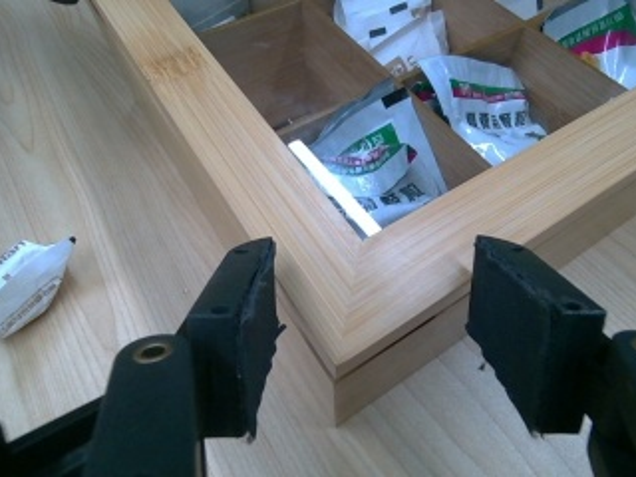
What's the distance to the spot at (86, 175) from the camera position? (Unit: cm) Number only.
24.4
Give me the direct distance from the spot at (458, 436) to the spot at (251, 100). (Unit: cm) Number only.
17.9
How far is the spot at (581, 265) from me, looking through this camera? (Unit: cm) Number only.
20.2
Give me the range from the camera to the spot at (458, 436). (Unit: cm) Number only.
16.6
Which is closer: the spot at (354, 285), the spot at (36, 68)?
spot at (354, 285)
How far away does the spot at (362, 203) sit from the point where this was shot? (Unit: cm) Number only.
14.6
